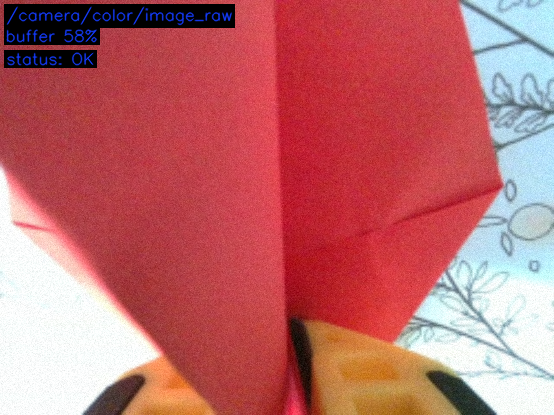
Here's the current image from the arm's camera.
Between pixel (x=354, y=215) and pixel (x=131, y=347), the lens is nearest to pixel (x=354, y=215).
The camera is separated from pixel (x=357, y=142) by 65 millimeters.
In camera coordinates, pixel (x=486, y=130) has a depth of 64 millimeters.
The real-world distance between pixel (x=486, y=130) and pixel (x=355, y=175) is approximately 26 millimeters.
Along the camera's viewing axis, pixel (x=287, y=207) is 67 millimeters out.
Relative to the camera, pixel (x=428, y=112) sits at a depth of 61 millimeters.
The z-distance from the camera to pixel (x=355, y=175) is 67 millimeters.
